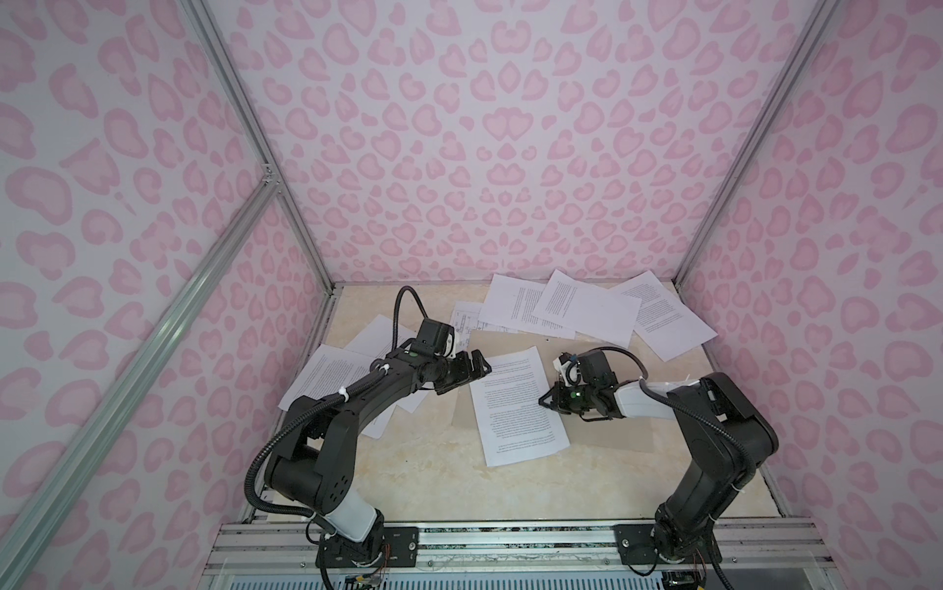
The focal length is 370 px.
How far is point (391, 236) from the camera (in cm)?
113.1
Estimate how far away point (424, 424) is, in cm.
92.4
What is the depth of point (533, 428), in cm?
91.0
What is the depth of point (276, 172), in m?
0.94
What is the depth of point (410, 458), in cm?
86.8
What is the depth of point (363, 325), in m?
1.12
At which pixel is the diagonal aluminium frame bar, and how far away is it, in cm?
(247, 210), 84.2 cm
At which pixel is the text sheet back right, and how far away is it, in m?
(665, 320), 1.125 m
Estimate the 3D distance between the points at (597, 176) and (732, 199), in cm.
37.1
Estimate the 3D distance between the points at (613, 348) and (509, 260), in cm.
45.6
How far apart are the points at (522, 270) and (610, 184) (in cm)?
37.9
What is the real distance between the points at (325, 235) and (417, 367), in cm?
68.9
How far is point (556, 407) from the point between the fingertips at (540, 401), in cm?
11.0
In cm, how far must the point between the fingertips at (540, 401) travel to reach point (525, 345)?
17.4
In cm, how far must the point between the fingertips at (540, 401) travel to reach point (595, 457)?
18.4
